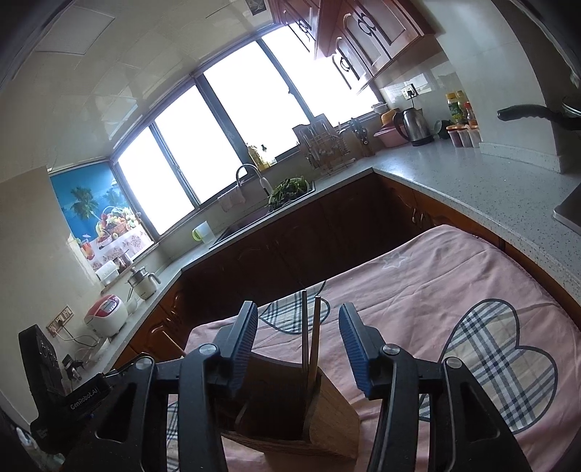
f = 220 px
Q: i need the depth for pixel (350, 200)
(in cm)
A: 119 cm or so.
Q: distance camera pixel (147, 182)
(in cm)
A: Looks like 193 cm.
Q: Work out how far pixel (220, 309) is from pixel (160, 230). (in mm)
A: That's roughly 1273 mm.
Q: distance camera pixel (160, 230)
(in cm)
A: I'd say 215 cm.
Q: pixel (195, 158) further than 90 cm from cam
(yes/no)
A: yes
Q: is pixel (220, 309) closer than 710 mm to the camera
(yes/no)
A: no
